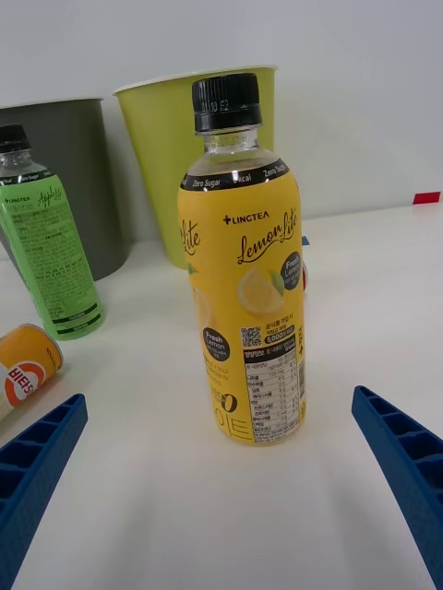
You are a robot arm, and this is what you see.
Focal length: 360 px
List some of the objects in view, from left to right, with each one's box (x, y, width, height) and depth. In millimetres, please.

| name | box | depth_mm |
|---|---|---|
| green bottle | [0, 124, 103, 216] | 322 |
| orange can | [0, 324, 63, 95] | 290 |
| dark gray bin | [0, 98, 126, 182] | 424 |
| lime green bin | [114, 65, 162, 203] | 397 |
| yellow bottle | [178, 74, 127, 371] | 158 |

